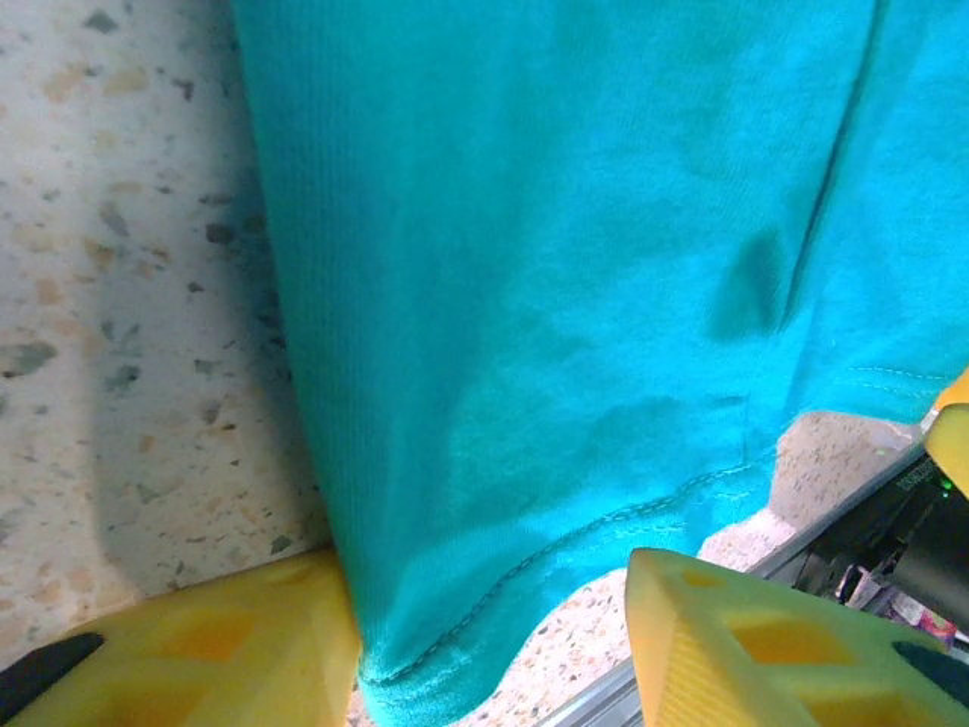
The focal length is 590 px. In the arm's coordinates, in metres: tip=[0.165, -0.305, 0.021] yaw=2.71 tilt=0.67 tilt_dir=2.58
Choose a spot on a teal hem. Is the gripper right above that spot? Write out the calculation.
Teal hem: at (577, 536)
Spot straight below the gripper: (480, 566)
Error right in the image ≈ 0.022 m
Error up in the image ≈ -0.007 m, after correcting for the viewing angle (in raw pixels, the point is above the landing spot)
Image right, in the arm's axes = (cos(yaw), sin(yaw)) = (cos(2.71), sin(2.71)) = (-0.908, 0.418)
Image up, in the arm's axes = (-sin(yaw), cos(yaw)) = (-0.418, -0.908)
Move = error right × image right + error up × image up = 0.022 × (-0.908, 0.418) + (-0.007) × (-0.418, -0.908) = (-0.017, 0.016) m
Target = tip + move = (0.165, -0.305) + (-0.017, 0.016) = (0.148, -0.289) m
Length of the move = √((-0.017)² + 0.016²) = 0.023 m
Lined up (within 0.02 m)? 0.023 ≥ 0.02, so no
